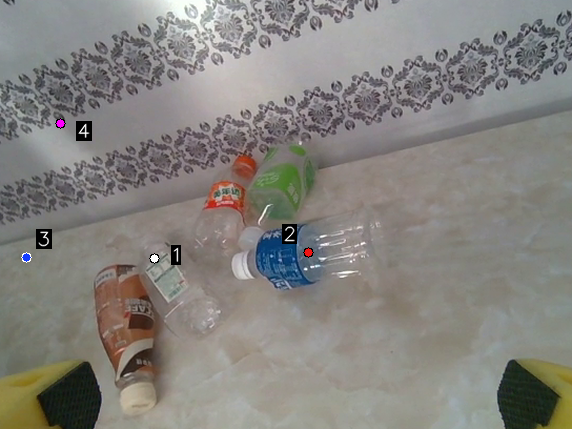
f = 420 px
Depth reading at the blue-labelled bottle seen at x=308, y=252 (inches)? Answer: 15.3 inches
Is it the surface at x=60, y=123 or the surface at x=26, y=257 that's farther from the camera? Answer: The surface at x=26, y=257
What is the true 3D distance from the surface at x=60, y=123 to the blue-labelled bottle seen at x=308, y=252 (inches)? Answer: 15.7 inches
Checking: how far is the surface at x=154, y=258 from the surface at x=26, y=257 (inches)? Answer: 14.3 inches
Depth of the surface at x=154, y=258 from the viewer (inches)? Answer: 18.5 inches
